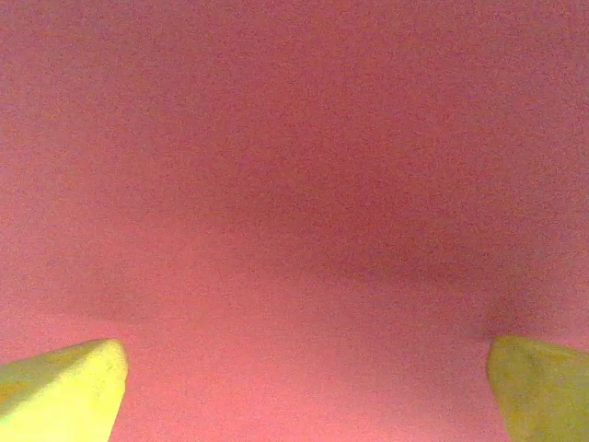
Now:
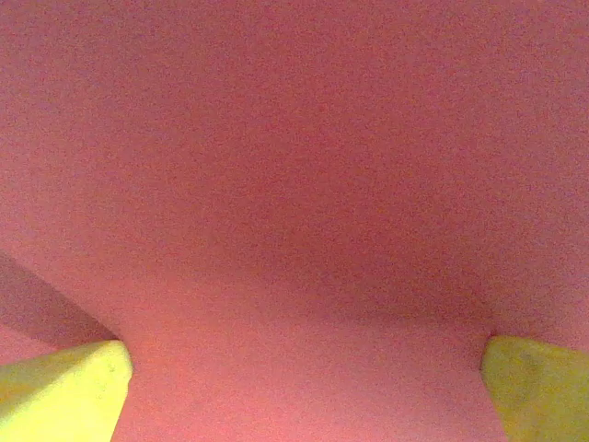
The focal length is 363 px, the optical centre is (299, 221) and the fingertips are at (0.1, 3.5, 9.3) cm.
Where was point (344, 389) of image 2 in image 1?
[344, 362]
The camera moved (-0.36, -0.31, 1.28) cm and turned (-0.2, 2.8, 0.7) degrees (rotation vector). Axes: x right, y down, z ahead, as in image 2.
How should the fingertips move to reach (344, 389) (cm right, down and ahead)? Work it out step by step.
Same point in image 1: (344, 362)
Lens distortion: small
Corrected for the turn = (344, 362) rotated by (0.2, -2.8, -0.7) degrees = (328, 359)
Parallax in y = 359 - 389 = -30 px
Pixels from centre = 359 - 221 = 138 px
Depth = (focal length × move down - pixels from centre × move ahead) / parallax = (363 × (-0.31) - 138 × 1.28) / (-30) = (-112.53 - 176.64) / (-30) = -289.17 / (-30) = 9.6 cm
Right of the camera = (x - centre x) × depth / focal length = (344 - 299) × 9.6 / 363 = 1.2 cm
Down from the camera = (y - centre y) × depth / focal length = (389 - 221) × 9.6 / 363 = 4.4 cm
Offset = (right, down, depth) - fingertips = (1.2, 4.4, 9.6) - (0.1, 3.5, 9.3) = (1.1, 0.9, 0.3) cm
If I closed now, would that point be between the fingertips? maybe
